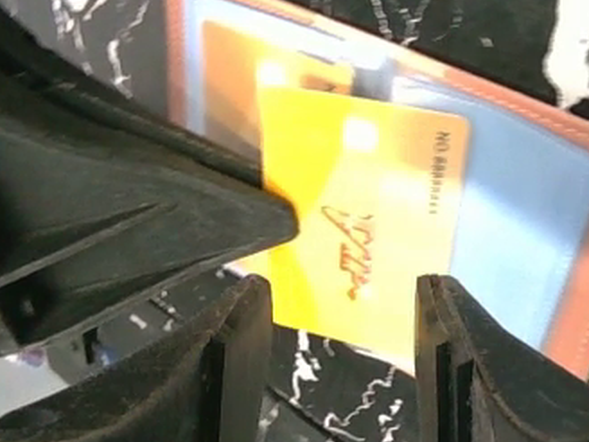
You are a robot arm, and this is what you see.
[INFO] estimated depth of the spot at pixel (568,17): 146 mm
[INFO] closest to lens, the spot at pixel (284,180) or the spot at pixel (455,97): the spot at pixel (455,97)
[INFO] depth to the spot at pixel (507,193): 168 mm
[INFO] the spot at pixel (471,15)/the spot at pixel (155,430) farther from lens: the spot at pixel (471,15)
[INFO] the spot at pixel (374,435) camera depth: 260 mm
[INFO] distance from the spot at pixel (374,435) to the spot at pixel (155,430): 199 mm
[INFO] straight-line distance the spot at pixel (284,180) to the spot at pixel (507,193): 62 mm
